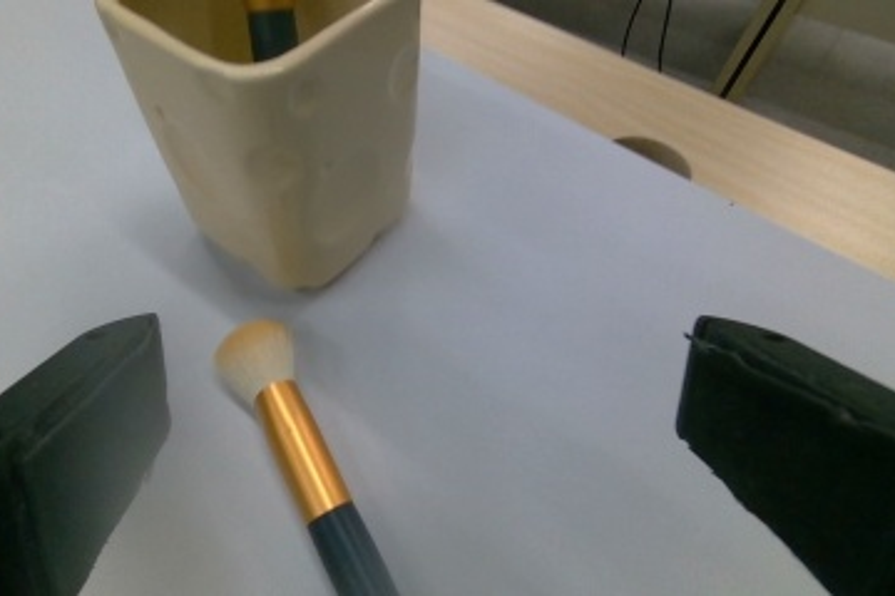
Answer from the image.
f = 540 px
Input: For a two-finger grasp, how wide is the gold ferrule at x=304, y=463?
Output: Somewhere near 1.7 centimeters.
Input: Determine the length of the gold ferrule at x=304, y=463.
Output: Best guess, 4.6 centimeters.
